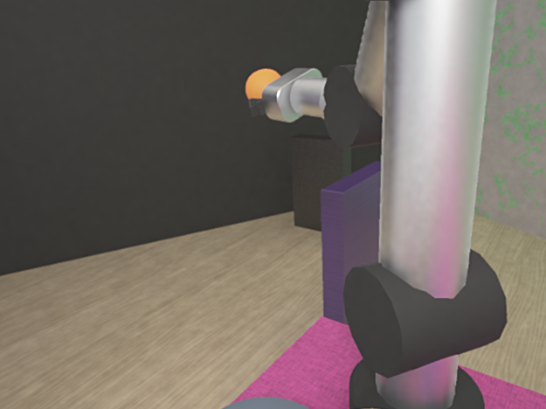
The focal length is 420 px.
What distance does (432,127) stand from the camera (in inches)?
12.34

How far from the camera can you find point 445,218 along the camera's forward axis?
1.099ft

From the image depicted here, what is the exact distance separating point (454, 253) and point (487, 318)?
0.248 ft

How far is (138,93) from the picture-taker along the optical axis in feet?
8.254

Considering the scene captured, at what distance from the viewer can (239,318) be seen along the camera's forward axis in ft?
6.295

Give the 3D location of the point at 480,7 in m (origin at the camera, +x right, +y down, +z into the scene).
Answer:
(0.142, -0.134, 0.287)

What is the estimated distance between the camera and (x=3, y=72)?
7.265 ft

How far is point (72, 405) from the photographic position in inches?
58.36

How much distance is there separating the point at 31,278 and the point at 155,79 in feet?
4.437

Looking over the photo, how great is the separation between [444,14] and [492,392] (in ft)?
1.332

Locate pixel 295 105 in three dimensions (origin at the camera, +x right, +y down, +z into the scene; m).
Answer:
(0.035, -0.150, 0.642)

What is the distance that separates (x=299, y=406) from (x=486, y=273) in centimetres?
23.5

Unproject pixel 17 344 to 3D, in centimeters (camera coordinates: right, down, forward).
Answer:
(-110.7, 60.7, 183.9)

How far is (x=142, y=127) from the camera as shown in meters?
2.579

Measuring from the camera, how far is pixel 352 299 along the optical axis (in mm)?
417

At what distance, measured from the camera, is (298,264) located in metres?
2.383

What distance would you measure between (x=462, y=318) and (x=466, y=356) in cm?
144.0
